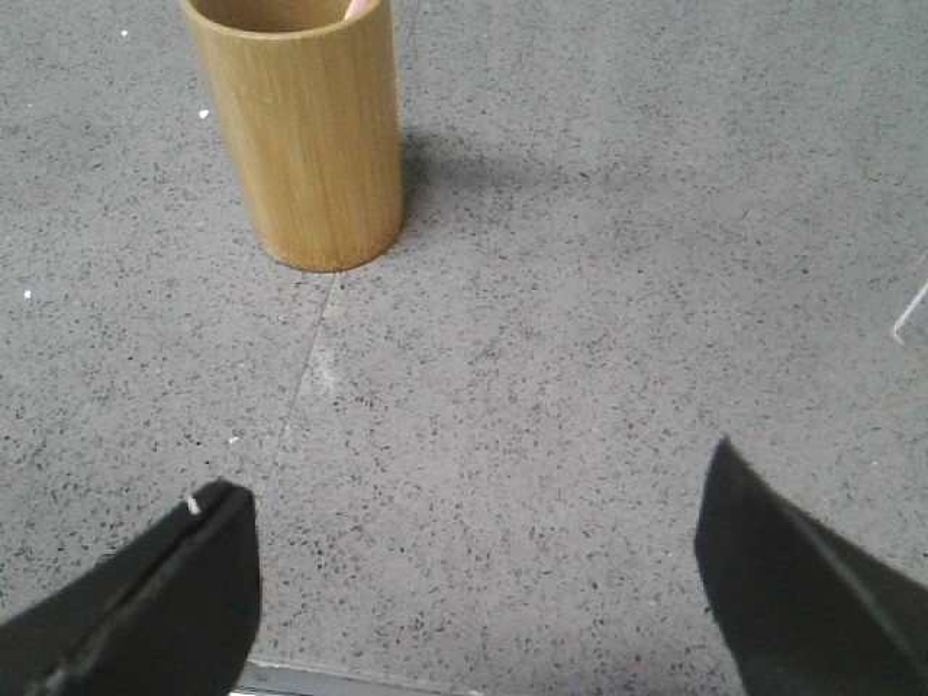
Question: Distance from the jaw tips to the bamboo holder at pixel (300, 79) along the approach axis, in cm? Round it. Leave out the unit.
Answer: 19

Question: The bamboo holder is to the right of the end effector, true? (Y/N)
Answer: N

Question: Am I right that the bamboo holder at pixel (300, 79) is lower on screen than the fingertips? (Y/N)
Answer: N

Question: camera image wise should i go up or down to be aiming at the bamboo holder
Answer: up

